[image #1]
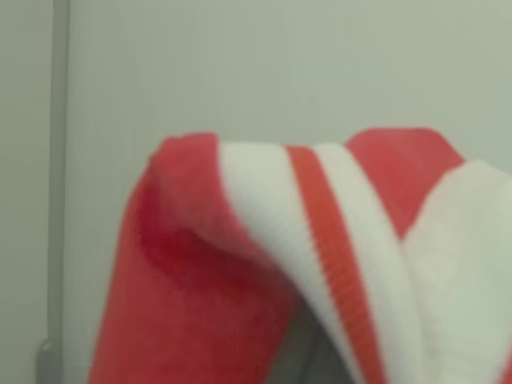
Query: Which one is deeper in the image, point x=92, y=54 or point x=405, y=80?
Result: point x=92, y=54
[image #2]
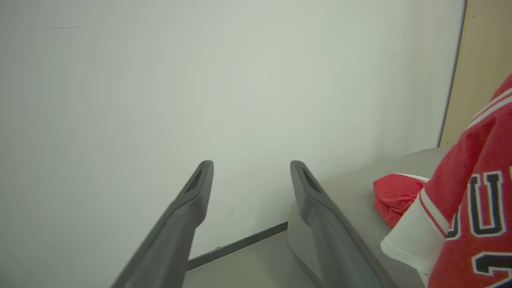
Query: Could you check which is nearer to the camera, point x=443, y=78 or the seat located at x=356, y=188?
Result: the seat located at x=356, y=188
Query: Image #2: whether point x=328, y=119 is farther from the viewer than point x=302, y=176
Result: yes
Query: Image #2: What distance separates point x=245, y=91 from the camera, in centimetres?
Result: about 75.1 centimeters
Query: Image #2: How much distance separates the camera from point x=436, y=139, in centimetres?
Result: about 154.0 centimeters
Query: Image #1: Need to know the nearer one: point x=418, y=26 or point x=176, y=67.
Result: point x=418, y=26
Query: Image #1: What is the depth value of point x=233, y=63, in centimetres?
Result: about 93.8 centimeters
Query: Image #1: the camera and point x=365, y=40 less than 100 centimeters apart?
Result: yes
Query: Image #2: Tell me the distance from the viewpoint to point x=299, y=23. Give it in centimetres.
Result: about 77.0 centimeters
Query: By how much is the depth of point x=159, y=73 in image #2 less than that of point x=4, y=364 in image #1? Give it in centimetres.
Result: 46.3 centimeters
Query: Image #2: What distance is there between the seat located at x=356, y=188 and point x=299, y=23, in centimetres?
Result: about 67.2 centimeters
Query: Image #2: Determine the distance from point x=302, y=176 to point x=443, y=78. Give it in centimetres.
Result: about 195.5 centimeters
